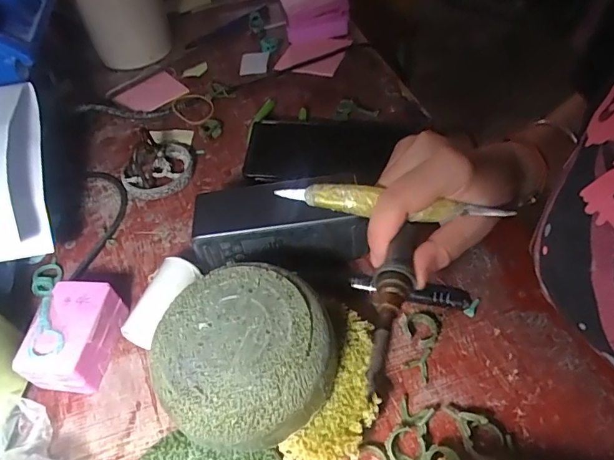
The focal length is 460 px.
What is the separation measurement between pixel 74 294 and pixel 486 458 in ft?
0.952

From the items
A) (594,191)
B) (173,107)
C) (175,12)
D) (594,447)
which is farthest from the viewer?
(175,12)

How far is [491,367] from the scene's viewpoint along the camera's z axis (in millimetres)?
304

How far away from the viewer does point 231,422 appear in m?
0.235

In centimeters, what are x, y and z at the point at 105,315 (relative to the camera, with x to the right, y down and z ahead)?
(-14.4, 6.1, 32.5)

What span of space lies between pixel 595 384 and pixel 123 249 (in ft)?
1.218

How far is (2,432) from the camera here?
29.4 centimetres

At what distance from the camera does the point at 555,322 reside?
0.320 m

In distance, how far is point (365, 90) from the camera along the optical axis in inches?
20.35

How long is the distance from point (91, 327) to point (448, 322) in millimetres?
250

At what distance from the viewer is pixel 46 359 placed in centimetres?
29.5

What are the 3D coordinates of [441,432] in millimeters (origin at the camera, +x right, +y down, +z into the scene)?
(83, 125, 281)

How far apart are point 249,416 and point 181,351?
0.174 feet

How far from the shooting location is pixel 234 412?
0.768ft

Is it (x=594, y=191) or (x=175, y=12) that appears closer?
(x=594, y=191)

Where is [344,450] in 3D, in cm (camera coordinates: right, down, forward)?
(2.1, 12.3, 25.3)

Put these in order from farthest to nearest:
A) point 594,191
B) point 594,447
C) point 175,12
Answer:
1. point 175,12
2. point 594,447
3. point 594,191

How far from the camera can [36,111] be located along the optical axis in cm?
36.9

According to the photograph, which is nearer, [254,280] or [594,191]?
[594,191]

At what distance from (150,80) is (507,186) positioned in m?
0.455

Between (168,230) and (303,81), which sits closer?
(168,230)

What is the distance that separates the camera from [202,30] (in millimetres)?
651

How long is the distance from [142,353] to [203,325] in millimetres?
101
